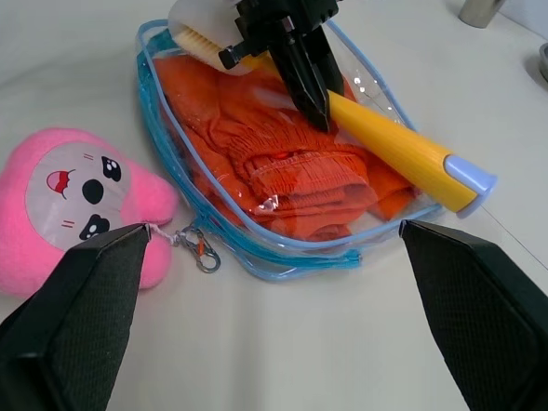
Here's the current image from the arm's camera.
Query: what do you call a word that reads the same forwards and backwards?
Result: it's called a palindrome.
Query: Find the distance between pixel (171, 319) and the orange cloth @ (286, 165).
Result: roughly 124 millimeters
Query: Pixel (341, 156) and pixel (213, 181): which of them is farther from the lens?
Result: pixel (341, 156)
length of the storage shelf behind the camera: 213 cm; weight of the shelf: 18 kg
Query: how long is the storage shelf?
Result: 213 cm
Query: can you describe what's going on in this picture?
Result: a clear pouch with blue trim sits on a pale surface with orange knit fabric inside, and a pink plush toy with a cartoon face lies next to it by a small metal clip. a second black gripper at the top is holding something with a yellow handle over the pouch. two dark gripper fingers show at the bottom corners.
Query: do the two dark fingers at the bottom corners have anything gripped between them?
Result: no, they're open and not gripping anything.
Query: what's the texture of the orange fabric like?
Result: ribbed and knitted
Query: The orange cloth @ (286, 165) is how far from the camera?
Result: roughly 257 millimeters
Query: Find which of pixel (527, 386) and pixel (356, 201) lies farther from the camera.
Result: pixel (356, 201)
